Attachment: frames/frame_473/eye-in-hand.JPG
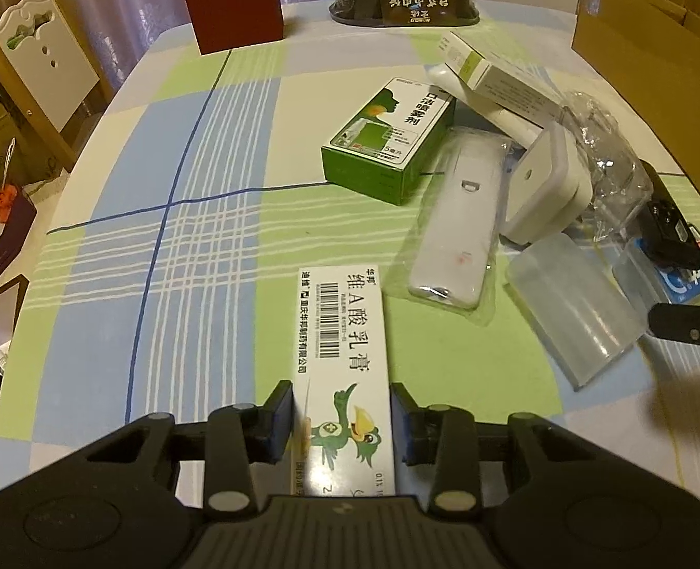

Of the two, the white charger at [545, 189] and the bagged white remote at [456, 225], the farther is the bagged white remote.
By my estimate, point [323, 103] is 30.8 centimetres from the camera.
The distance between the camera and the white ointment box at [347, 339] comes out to 15.4 centimetres.
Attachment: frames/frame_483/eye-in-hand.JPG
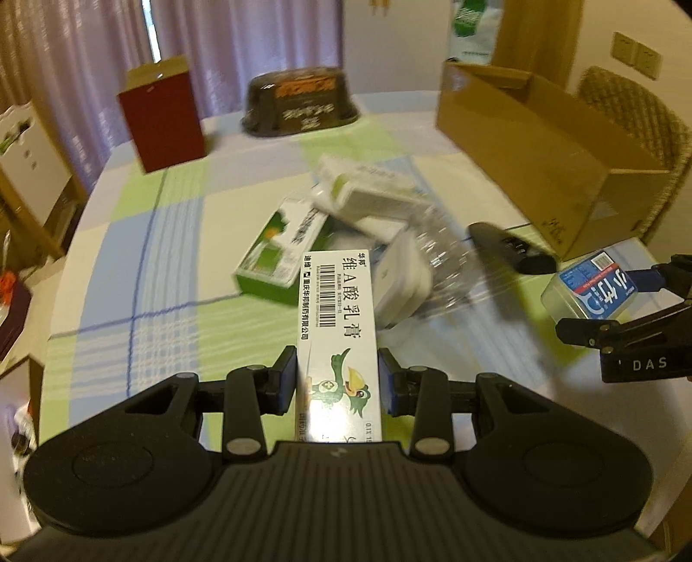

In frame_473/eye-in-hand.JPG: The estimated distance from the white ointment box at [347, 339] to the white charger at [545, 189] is 12.5 centimetres.
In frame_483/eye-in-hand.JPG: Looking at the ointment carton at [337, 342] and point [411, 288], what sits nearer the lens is the ointment carton at [337, 342].
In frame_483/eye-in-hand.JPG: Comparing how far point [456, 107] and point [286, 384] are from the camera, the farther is point [456, 107].
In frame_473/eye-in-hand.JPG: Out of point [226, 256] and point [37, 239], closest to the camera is point [226, 256].
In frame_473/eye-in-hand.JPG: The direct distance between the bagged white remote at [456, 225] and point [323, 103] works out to 17.7 centimetres.
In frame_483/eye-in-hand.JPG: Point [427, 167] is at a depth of 41.8 centimetres.
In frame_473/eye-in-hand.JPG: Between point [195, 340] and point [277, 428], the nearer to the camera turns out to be point [277, 428].
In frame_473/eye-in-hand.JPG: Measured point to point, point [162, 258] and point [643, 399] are 29.5 centimetres apart.
